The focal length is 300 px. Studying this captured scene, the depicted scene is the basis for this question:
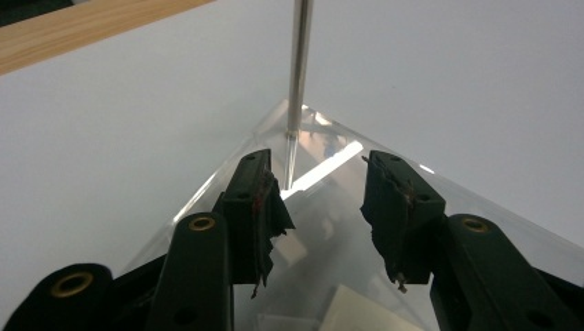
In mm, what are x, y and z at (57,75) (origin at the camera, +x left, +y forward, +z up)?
(129, 163, 50)

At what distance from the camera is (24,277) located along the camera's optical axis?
0.355 ft

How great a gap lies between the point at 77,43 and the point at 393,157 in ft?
0.745

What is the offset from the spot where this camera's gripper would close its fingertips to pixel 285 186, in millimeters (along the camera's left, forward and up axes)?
(13, 21, -7)

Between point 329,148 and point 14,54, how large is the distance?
0.217m

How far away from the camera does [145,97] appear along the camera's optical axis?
0.157 metres

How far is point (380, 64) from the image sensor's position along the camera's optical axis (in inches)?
7.07

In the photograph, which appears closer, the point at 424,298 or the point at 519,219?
the point at 424,298

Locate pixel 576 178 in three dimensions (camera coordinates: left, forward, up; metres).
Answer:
(-0.136, 0.142, -0.006)

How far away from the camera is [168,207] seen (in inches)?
4.92

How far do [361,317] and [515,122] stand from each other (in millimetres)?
135

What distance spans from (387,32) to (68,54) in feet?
0.643

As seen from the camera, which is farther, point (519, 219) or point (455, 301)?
point (519, 219)

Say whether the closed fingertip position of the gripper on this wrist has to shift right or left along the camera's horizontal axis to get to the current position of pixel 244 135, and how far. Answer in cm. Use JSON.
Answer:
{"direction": "left", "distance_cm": 3.3}

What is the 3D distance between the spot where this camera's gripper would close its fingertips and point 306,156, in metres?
0.031

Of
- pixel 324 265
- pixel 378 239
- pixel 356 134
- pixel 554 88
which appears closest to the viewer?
pixel 378 239

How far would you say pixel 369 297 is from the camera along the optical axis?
0.359 feet

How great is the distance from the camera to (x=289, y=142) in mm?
145

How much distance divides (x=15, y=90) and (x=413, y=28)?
237 mm

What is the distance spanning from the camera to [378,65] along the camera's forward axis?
17.9 cm

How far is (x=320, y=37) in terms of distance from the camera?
19.0cm

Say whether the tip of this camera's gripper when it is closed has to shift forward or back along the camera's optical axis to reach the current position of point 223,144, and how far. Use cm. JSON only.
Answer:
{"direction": "forward", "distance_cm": 3.2}

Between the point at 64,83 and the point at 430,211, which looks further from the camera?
the point at 64,83

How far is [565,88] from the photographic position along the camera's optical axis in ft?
0.578

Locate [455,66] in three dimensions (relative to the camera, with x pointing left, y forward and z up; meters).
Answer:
(-0.100, 0.182, 0.060)

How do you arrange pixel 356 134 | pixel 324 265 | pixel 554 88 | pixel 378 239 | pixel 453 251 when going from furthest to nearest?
pixel 554 88 > pixel 356 134 > pixel 324 265 > pixel 378 239 > pixel 453 251

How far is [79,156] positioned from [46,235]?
0.121ft
